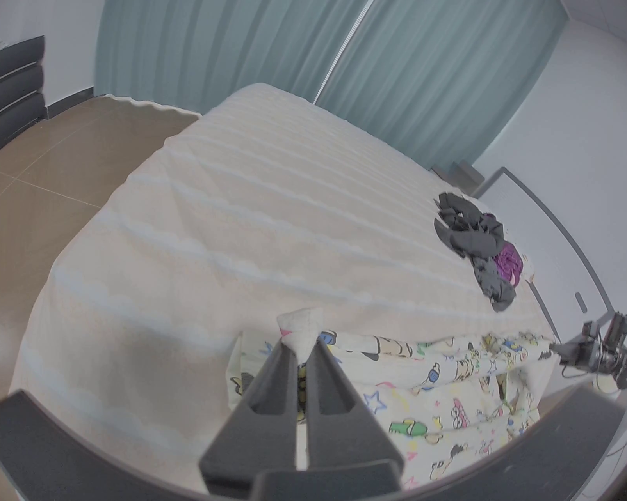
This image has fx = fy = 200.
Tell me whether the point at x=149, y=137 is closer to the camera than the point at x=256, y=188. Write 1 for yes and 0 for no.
0
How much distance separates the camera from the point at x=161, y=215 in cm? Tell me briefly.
Depth: 17.9 centimetres.
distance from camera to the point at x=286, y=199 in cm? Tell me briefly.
Maybe 29.5 centimetres.
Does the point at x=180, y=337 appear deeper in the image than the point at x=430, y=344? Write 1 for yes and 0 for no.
0
